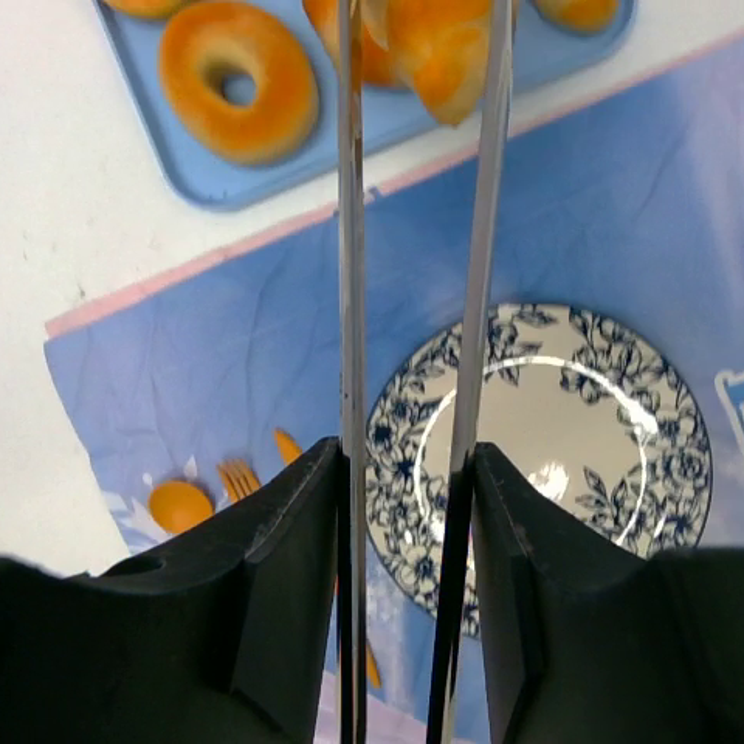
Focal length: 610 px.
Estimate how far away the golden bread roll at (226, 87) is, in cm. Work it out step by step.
Actual span ≈ 8.2 cm
Edges: (179, 119), (297, 40)
Span in the image = √((297 − 179)² + (119 − 40)²) = 142 px
Depth = focal length × actual span ÷ span in the image = 610 × 8.2 ÷ 142 = 35.2 cm
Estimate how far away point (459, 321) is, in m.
0.380
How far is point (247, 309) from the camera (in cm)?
39.0
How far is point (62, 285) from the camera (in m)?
0.395
